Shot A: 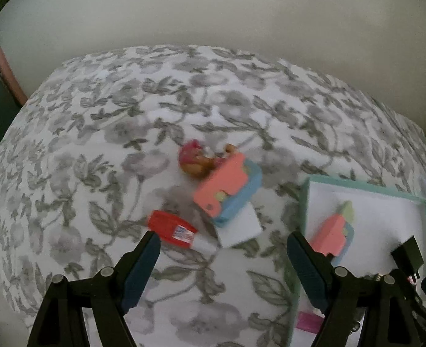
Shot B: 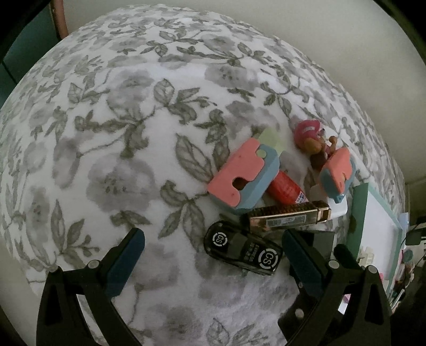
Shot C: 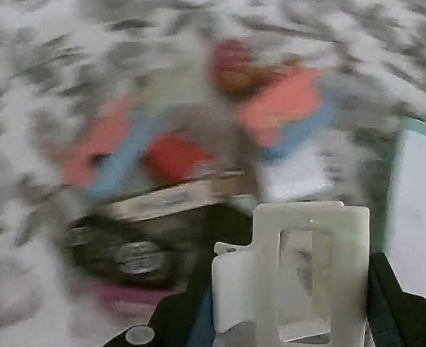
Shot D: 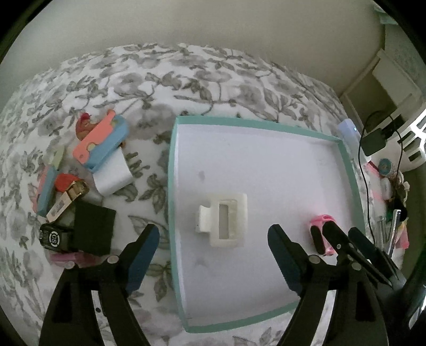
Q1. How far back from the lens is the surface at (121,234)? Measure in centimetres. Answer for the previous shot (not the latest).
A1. It's roughly 21.6 cm from the lens.

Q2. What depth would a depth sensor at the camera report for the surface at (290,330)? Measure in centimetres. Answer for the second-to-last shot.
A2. Close to 11.5 cm.

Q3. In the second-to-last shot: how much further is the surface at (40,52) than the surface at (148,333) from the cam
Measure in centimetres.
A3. Just about 19.9 cm.

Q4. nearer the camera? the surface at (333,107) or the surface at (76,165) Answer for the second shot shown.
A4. It's the surface at (76,165).

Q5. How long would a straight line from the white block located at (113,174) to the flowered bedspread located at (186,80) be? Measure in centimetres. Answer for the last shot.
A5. Somewhere around 20.1 cm.

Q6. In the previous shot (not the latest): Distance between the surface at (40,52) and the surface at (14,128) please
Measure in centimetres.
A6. 6.8 cm

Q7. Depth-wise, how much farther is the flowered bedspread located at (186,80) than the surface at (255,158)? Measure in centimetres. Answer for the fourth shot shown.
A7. It's 3.3 cm farther away.

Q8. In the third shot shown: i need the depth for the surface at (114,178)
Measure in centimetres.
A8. I'd say 22.8 cm.

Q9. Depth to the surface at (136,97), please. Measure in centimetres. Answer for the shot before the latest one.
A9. About 26.6 cm.

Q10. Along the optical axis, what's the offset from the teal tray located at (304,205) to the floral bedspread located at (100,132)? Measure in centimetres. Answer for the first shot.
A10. The floral bedspread located at (100,132) is 7.0 cm farther back.

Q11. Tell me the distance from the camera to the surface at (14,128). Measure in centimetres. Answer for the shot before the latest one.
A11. Looks like 26.0 cm.

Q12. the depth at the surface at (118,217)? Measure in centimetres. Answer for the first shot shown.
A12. Around 20.2 cm.

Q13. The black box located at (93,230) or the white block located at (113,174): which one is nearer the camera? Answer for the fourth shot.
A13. That's the black box.

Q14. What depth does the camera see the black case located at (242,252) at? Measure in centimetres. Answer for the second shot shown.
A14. Its depth is about 11.7 cm.

